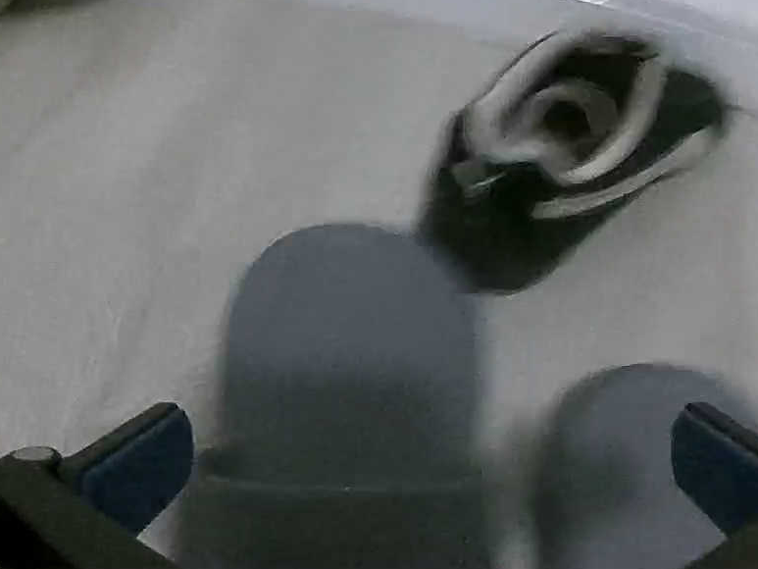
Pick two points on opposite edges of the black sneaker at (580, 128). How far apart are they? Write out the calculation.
Physical size ≈ 15.2 cm
Endpoints: (429, 241), (671, 61)
Apparent size = √((671 − 429)² + (241 − 61)²) = 302 px
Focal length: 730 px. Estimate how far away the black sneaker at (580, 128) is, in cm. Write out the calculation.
Depth = focal length × physical size / apparent size = 730 × 15.2 / 302 = 36.7 cm
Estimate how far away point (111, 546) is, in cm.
6.5
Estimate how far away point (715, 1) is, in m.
0.47
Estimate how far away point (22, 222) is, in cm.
33.8
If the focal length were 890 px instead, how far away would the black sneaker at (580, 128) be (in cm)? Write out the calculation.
Depth = focal length × physical size / apparent size = 890 × 15.2 / 302 = 44.8 cm
